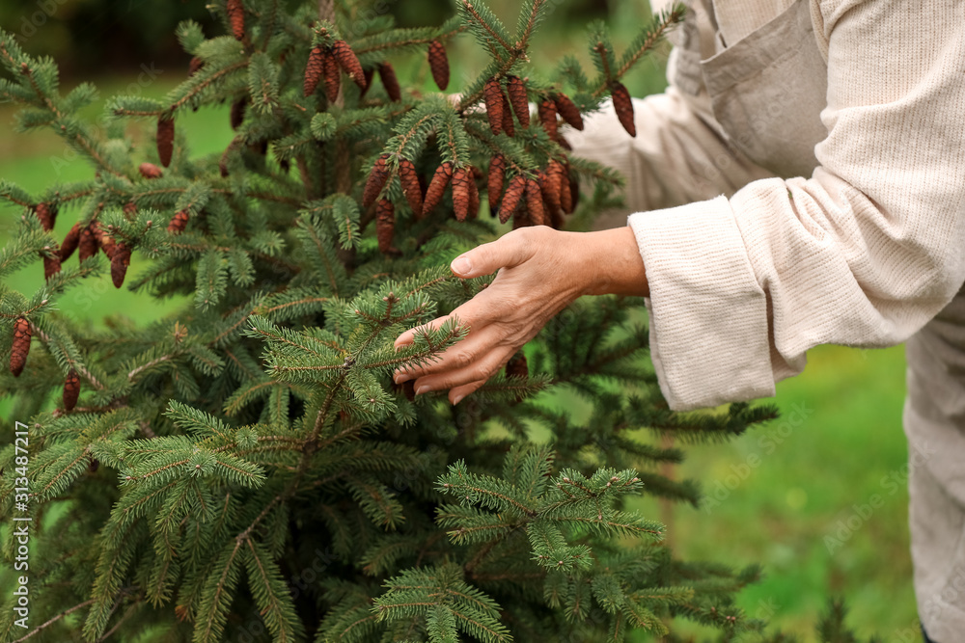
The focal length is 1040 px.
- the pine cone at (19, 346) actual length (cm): 4.3
